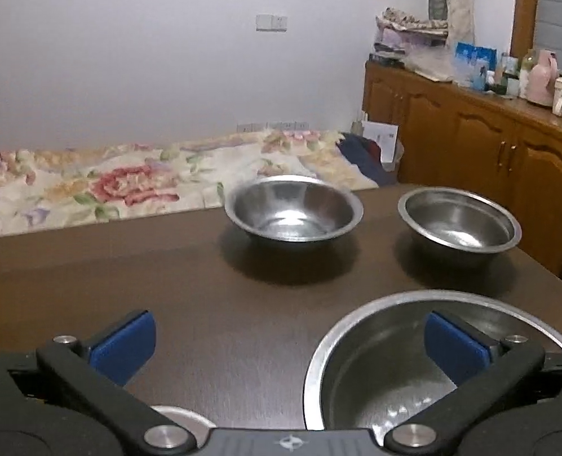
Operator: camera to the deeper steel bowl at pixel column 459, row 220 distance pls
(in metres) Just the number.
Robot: 0.42
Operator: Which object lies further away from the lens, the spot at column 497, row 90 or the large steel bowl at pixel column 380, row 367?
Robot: spot at column 497, row 90
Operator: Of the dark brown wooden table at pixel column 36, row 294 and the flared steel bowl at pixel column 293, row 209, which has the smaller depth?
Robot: dark brown wooden table
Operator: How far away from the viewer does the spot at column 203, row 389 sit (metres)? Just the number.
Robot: 0.25
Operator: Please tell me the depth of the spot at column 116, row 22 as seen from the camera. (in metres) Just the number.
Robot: 1.68
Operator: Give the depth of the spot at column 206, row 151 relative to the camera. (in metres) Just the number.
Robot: 1.35
